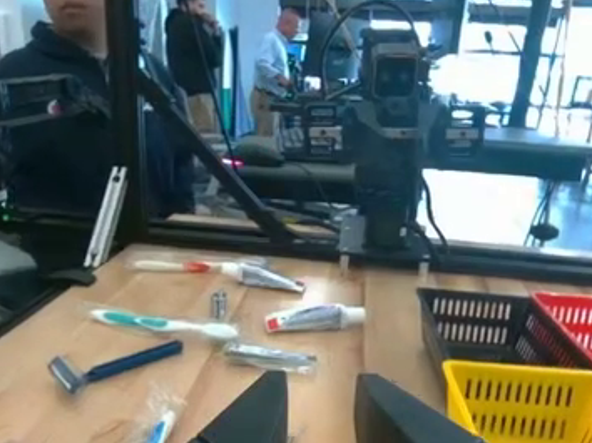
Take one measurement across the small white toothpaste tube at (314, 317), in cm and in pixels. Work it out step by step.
Real size ≈ 10.1 cm
Edge pixels: (266, 319), (364, 316)
Size in the image = √((364 - 266)² + (319 - 316)²) = 98 px
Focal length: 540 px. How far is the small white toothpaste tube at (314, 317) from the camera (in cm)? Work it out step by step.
Distance from the camera = focal length × real size / size in the image = 540 × 10.1 / 98 = 55.7 cm
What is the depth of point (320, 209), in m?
1.057
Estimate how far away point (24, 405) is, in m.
0.402
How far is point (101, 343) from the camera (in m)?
0.497
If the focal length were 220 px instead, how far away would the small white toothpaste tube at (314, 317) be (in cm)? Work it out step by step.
Distance from the camera = focal length × real size / size in the image = 220 × 10.1 / 98 = 22.7 cm
